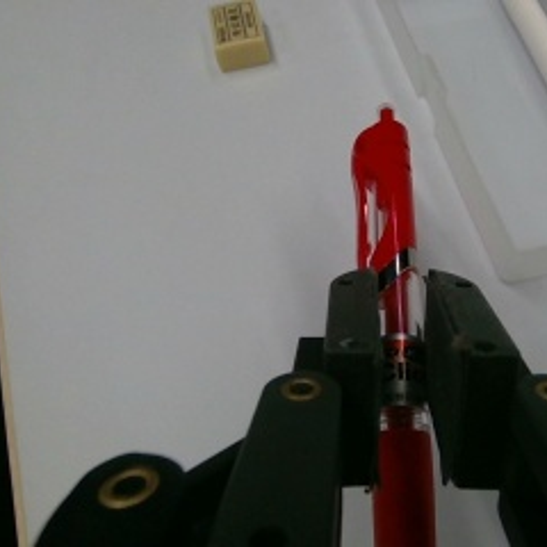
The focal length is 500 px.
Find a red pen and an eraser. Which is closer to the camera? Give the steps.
Red pen: at (402, 500), depth: about 8.4 cm
Eraser: at (242, 49), depth: about 21.5 cm
Compare the depths: 8.4 < 21.5
Closer: red pen
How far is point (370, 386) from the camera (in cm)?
7.2
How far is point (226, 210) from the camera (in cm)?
18.1
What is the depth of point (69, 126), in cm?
20.9
